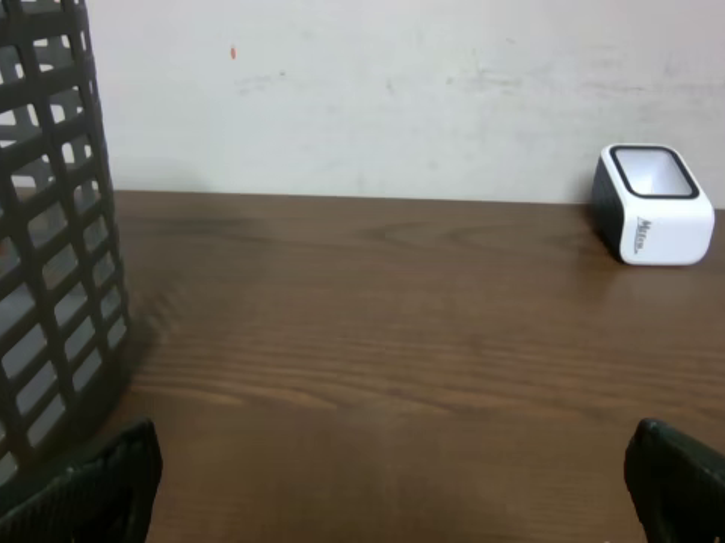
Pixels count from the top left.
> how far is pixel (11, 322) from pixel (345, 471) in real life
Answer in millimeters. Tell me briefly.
~178 mm
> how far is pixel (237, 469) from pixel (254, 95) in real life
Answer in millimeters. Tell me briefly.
~430 mm
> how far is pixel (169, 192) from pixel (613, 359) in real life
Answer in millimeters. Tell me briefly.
~539 mm
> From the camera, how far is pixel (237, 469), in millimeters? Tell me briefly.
About 279 mm from the camera.
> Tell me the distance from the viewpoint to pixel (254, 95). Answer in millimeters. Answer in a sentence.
I'd say 568 mm.
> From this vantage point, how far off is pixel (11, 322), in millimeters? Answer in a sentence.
I'd say 212 mm.
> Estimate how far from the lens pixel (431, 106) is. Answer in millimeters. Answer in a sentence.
Pixel (431, 106) sits about 554 mm away.
